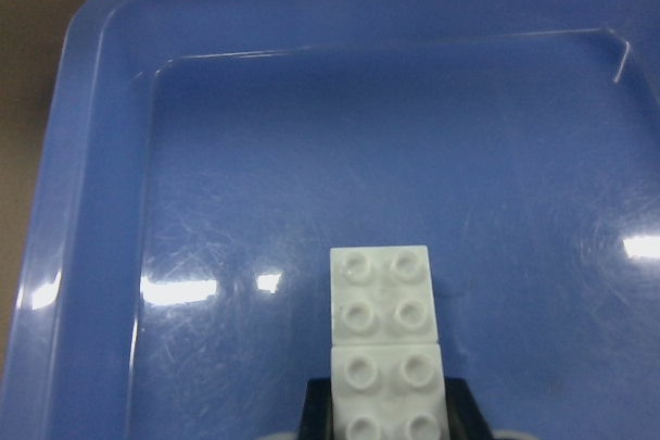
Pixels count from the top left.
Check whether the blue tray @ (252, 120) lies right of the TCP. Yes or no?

no

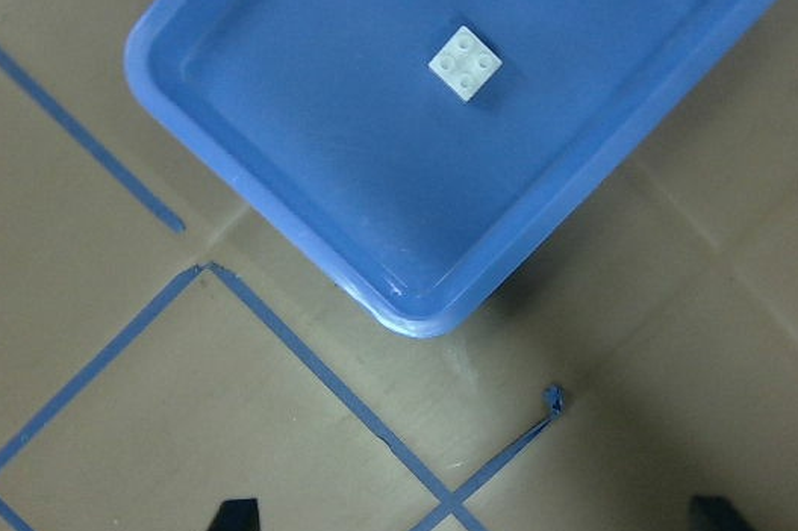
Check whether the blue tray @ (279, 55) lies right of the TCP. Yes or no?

no

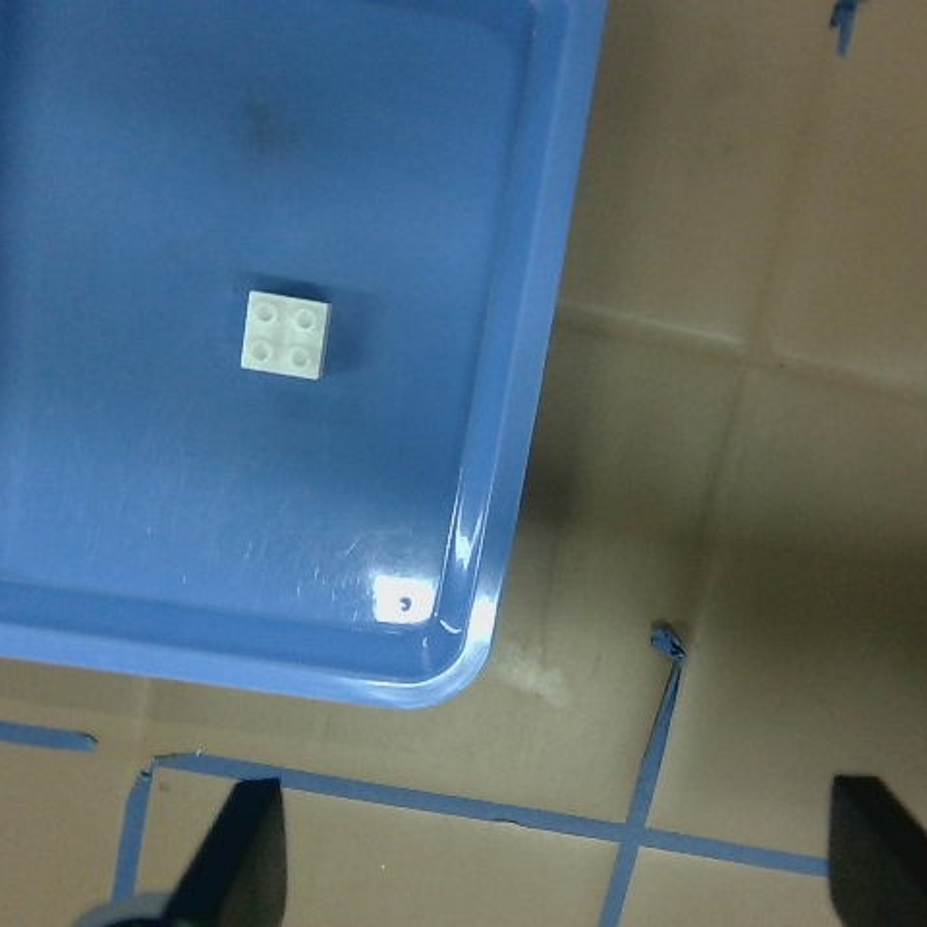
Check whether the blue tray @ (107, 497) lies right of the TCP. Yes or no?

no

